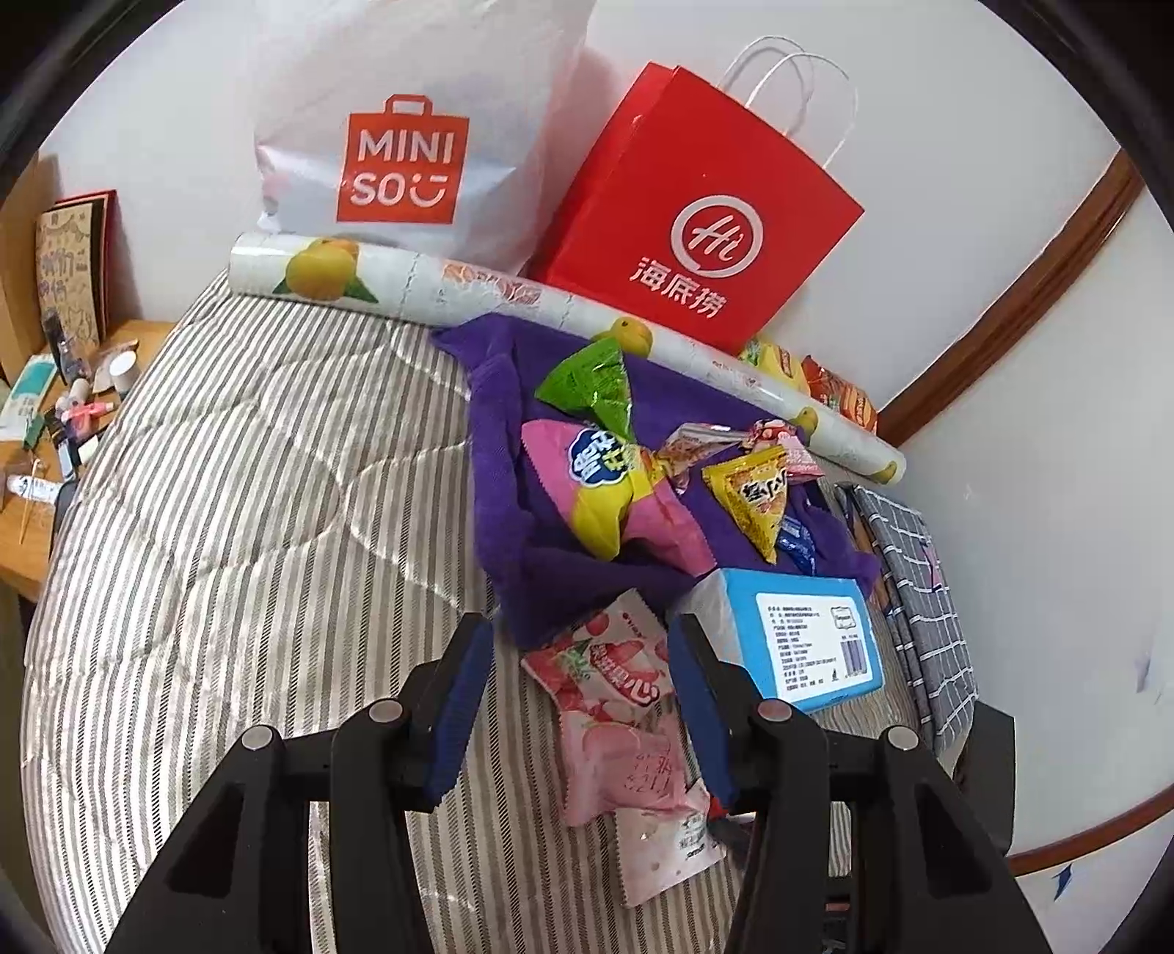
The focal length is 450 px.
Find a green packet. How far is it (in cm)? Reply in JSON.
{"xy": [588, 382], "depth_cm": 30.3}
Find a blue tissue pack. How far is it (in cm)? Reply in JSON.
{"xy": [800, 634], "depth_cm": 23.2}
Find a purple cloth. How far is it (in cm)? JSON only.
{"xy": [548, 581], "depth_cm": 21.1}
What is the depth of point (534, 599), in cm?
21.2
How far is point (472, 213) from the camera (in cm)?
27.0
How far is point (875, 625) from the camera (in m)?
0.387
